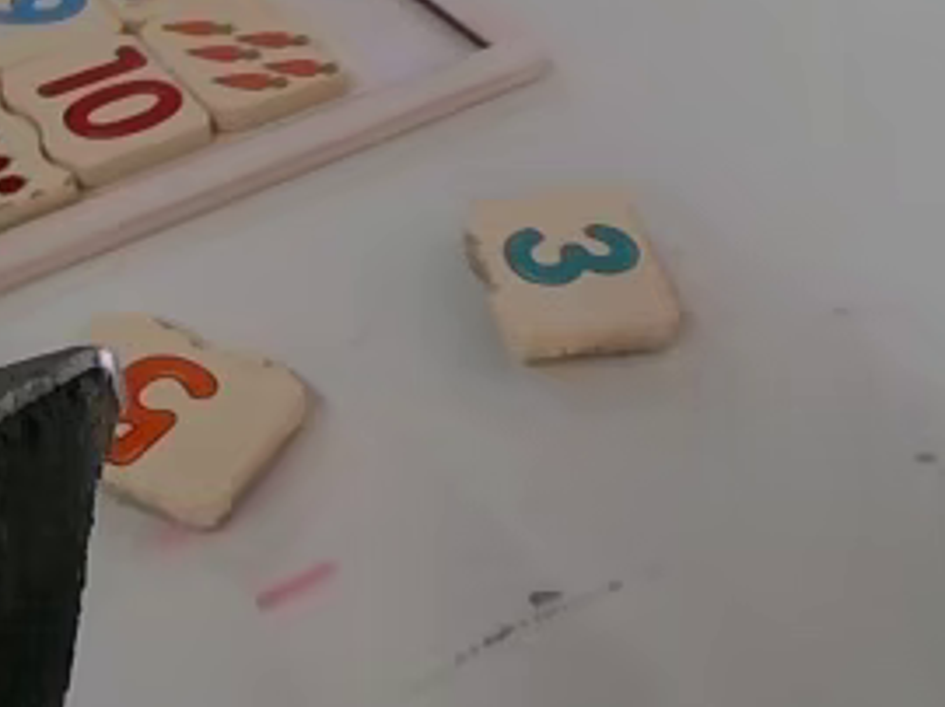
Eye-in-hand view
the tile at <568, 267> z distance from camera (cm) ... 21
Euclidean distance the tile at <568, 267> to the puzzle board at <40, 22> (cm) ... 12
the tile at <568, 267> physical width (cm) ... 3
